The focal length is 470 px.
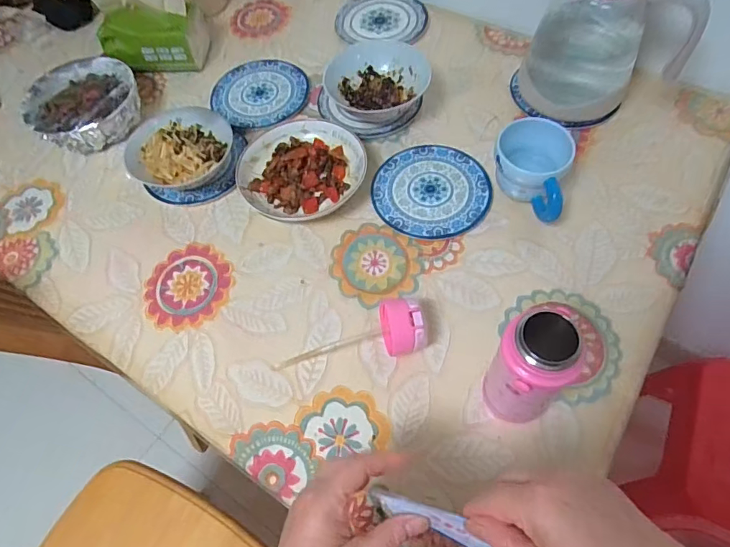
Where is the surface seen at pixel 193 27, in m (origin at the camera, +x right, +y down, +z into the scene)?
(-0.297, -0.427, 0.819)

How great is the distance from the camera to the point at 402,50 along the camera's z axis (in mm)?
729

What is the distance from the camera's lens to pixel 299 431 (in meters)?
0.52

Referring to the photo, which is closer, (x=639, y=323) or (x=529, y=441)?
(x=529, y=441)

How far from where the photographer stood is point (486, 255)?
617 mm

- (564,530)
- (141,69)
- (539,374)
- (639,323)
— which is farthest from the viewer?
(141,69)

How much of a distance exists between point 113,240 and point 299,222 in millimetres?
273

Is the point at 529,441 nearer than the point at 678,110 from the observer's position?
Yes

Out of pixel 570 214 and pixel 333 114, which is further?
pixel 333 114

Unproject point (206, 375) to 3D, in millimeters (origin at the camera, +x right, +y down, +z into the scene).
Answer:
(-189, 121, 563)

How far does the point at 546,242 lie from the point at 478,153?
171 millimetres

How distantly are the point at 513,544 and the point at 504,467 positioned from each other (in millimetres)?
213

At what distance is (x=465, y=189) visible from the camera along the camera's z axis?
0.66 meters

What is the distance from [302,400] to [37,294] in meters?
0.41

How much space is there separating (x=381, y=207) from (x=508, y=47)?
41.5cm

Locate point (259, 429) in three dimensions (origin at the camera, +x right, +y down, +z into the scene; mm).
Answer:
(-118, 174, 524)

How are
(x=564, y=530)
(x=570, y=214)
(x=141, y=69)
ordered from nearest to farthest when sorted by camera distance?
(x=564, y=530) < (x=570, y=214) < (x=141, y=69)

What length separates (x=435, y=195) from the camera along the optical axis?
659mm

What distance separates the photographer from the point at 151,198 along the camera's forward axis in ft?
2.32

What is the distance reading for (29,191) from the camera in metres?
0.74

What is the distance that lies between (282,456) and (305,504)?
0.20 metres

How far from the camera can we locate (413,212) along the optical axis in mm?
645

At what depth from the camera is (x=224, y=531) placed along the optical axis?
0.77 meters
